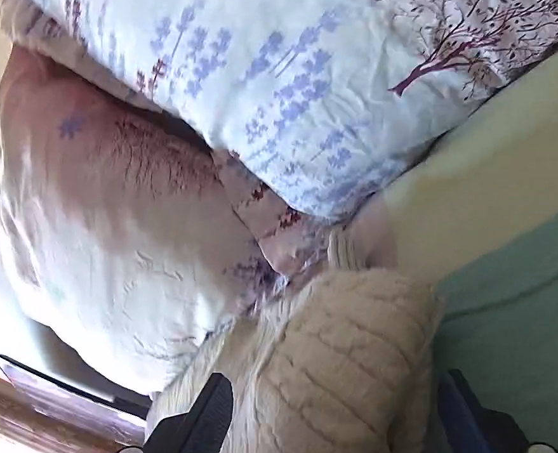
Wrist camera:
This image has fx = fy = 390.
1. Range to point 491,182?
~0.156 m
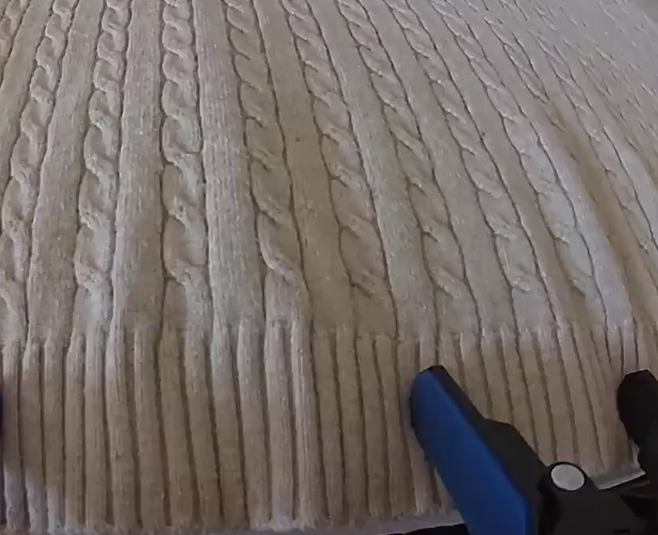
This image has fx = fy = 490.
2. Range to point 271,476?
~0.103 m
